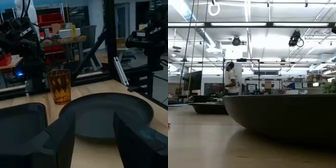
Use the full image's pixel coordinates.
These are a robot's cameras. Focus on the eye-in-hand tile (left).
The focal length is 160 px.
The distance from the fingertips to the plate near (106,115) is 377 mm.
